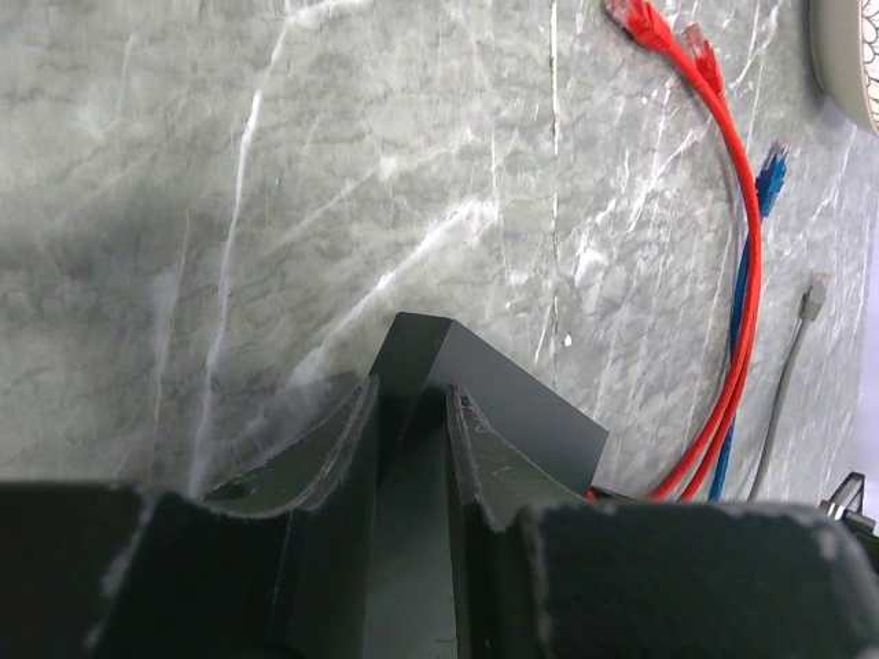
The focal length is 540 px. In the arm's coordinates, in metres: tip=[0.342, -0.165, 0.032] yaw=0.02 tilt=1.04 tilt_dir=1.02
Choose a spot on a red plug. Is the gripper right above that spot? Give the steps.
Red plug: at (703, 55)
Spot straight below the gripper: (416, 396)
Error right in the image ≈ 0.198 m
Error up in the image ≈ 0.154 m
Image right, in the arm's axes = (cos(yaw), sin(yaw)) = (cos(0.02), sin(0.02)) = (1.000, 0.020)
Image up, in the arm's axes = (-sin(yaw), cos(yaw)) = (-0.020, 1.000)
Move = error right × image right + error up × image up = 0.198 × (1.000, 0.020) + 0.154 × (-0.020, 1.000) = (0.195, 0.158) m
Goal = tip + move = (0.342, -0.165) + (0.195, 0.158) = (0.537, -0.007) m
Length of the move = √(0.195² + 0.158²) = 0.251 m
Lined up (within 0.02 m)? 0.251 ≥ 0.02, so no
